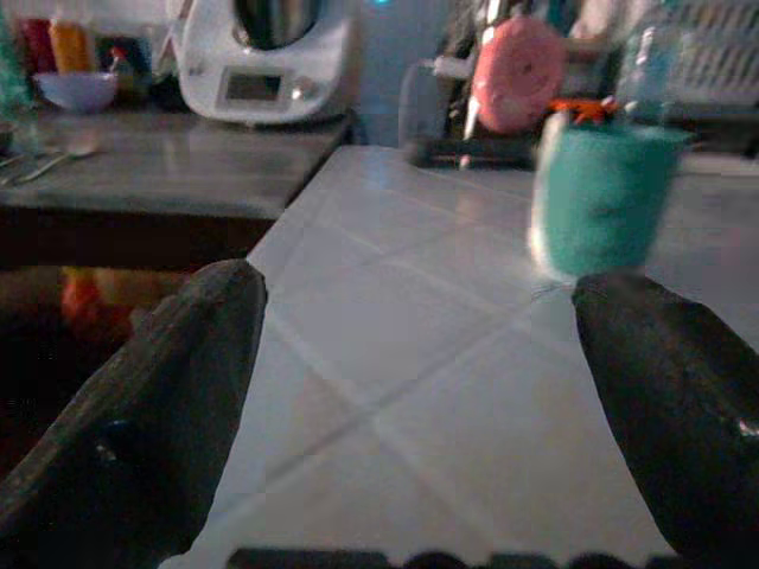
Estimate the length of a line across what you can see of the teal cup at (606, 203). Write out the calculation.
Actual span ≈ 7.6 cm
Edge pixels: (534, 186), (661, 216)
Apparent span = sqrt((661 - 534)^2 + (216 - 186)^2) = 130 px
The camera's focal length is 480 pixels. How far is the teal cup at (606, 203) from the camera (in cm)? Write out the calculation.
Distance = focal length * actual span / apparent span = 480 * 7.6 / 130 = 28.1 cm
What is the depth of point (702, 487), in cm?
6.4
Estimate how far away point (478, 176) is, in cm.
59.6
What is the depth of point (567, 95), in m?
0.747
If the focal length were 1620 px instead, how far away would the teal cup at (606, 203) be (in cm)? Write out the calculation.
Distance = focal length * actual span / apparent span = 1620 * 7.6 / 130 = 94.7 cm
